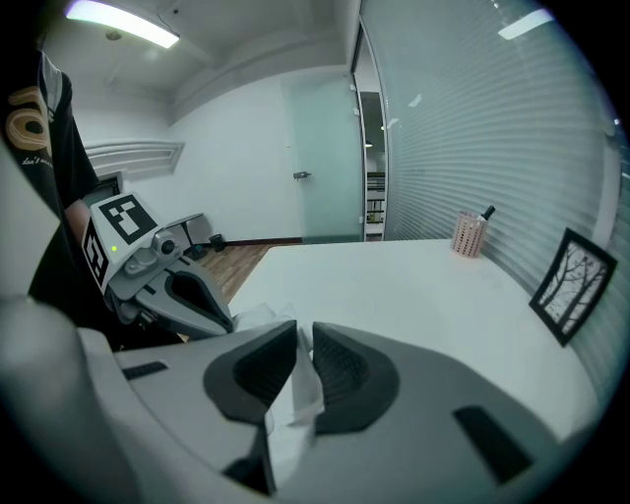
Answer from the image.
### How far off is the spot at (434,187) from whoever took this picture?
around 0.47 meters

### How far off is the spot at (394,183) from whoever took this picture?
around 0.87 meters

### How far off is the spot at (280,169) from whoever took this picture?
around 1.86 meters

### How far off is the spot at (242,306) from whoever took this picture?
around 0.24 meters

